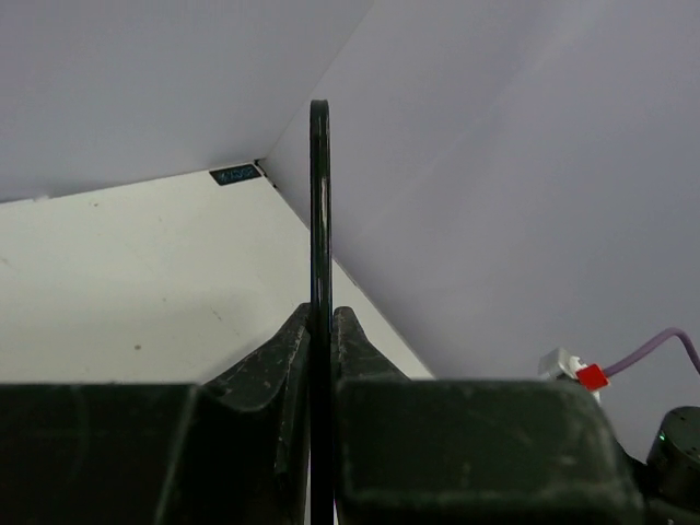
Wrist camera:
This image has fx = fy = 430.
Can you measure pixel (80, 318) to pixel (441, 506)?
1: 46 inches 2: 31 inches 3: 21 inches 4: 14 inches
3
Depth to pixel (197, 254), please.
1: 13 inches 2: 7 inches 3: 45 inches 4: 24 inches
4
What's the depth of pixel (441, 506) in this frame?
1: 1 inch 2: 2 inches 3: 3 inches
1
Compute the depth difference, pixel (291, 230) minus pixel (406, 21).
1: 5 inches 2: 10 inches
1
